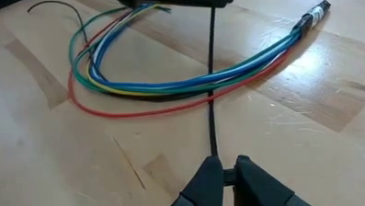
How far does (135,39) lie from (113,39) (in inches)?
0.98

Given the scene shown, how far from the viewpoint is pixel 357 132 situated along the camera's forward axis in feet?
0.52

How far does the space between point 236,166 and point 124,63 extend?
192mm

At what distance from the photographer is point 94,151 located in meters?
0.19

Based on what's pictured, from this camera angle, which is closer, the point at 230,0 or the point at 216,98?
the point at 216,98

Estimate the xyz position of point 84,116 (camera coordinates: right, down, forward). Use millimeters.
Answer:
(-70, 10, 222)

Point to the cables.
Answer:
[177,88]

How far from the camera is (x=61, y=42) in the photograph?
1.059 feet

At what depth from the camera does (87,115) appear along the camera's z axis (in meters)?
0.22

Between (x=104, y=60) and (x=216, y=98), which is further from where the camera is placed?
(x=104, y=60)

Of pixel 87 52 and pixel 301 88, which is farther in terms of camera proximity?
pixel 87 52

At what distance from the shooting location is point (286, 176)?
147 mm

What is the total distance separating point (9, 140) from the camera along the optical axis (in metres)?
0.22

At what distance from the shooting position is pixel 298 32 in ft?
0.77

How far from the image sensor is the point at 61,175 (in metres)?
0.18

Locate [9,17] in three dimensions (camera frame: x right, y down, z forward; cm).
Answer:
(-22.3, -11.0, 41.1)

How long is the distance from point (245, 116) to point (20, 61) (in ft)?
0.79
